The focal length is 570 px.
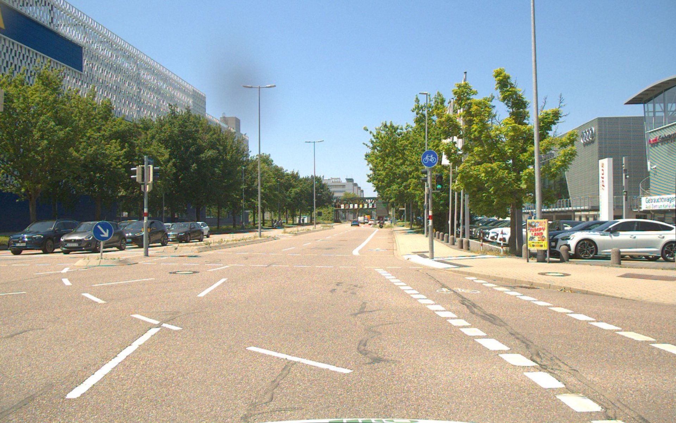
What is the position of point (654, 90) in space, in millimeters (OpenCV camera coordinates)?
(26173, -9461, 47841)

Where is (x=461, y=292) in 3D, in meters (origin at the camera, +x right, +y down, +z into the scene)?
(2.38, 1.62, 11.43)

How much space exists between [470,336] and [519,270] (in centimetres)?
826

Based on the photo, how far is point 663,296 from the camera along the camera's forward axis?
11092 mm

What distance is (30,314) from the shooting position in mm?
8803

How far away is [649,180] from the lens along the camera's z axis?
48764 mm

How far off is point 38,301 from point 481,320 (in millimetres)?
7703

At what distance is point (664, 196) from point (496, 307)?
135 ft

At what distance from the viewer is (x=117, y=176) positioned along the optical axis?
173ft

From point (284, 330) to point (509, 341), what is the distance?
113 inches

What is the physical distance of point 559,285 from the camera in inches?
487

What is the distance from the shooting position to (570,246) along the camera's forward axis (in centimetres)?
1973

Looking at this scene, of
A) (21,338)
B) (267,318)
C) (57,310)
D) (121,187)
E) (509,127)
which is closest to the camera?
(21,338)

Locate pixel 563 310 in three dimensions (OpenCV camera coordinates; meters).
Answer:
(3.56, 1.57, 9.21)

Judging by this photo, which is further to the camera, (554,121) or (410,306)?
(554,121)

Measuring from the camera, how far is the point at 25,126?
41.5 m

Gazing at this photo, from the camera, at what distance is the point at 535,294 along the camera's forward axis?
11.2 metres

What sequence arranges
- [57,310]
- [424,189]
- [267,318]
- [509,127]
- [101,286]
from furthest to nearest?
[424,189]
[509,127]
[101,286]
[57,310]
[267,318]

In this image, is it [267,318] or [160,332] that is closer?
[160,332]

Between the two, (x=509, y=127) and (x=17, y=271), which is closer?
(x=17, y=271)

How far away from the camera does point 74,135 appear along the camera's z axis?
44.2 m

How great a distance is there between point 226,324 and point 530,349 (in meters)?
4.06

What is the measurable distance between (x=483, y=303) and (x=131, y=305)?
6096mm
